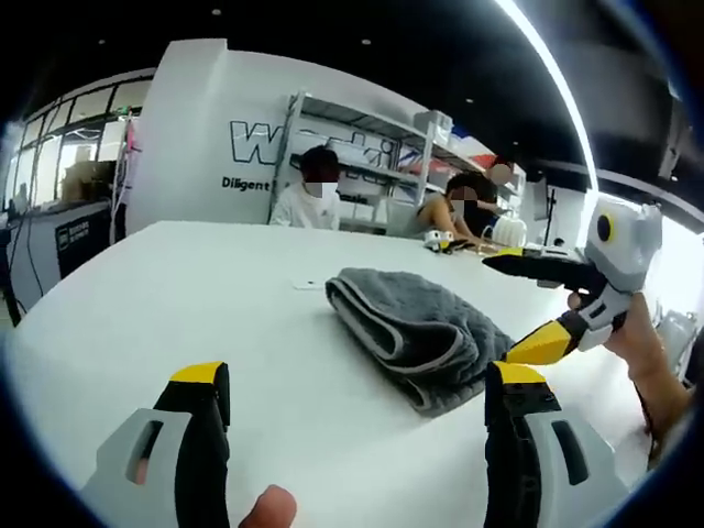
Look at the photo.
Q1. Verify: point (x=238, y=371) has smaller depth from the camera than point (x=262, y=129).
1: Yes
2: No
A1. 1

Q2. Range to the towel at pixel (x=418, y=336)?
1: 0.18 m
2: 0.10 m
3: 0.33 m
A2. 1

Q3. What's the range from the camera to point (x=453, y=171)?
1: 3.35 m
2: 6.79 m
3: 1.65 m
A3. 1

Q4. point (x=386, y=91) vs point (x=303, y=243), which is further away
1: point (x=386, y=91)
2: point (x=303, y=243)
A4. 1

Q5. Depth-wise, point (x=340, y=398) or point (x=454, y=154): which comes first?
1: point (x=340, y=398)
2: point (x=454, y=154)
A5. 1

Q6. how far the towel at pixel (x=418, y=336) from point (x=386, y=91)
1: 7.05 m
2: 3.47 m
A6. 2

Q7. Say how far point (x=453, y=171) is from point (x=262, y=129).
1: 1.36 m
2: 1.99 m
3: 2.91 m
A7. 3

